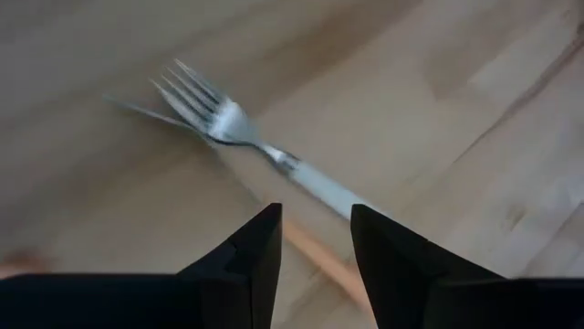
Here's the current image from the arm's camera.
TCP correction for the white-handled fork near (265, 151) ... Left by 1 inch, then up by 0 inches
